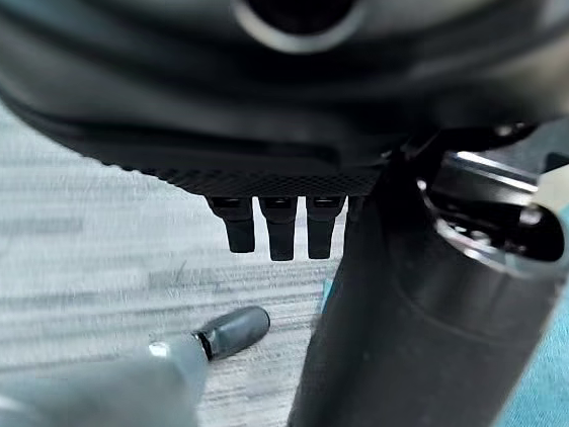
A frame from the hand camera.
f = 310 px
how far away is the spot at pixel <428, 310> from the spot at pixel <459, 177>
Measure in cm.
~2.7 centimetres
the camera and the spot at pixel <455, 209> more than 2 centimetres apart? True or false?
True
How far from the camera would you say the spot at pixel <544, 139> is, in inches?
~2.3 inches
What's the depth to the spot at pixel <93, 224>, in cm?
~59.8 centimetres
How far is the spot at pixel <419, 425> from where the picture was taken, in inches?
~2.5 inches
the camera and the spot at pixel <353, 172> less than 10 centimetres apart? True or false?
True
